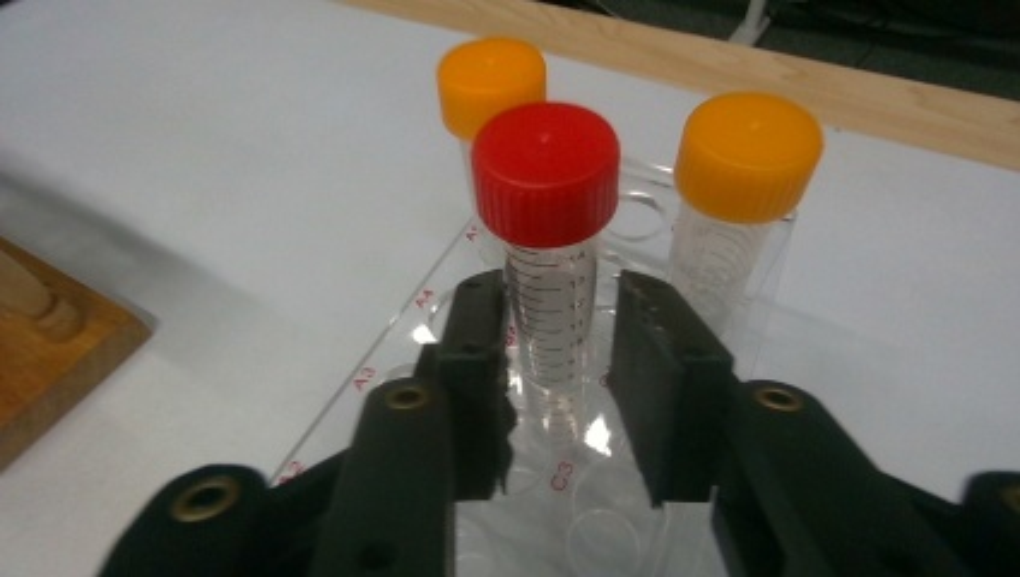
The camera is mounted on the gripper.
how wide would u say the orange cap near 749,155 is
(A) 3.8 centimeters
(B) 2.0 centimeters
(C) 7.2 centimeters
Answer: (B) 2.0 centimeters
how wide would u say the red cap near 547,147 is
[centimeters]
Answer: 1.7 centimeters
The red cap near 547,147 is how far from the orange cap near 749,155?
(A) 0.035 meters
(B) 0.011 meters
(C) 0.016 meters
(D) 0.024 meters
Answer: (A) 0.035 meters
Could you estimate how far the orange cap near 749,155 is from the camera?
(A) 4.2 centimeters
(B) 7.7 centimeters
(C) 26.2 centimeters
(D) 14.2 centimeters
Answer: (B) 7.7 centimeters
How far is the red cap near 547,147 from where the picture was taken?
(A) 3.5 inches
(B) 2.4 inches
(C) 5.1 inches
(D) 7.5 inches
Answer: (B) 2.4 inches
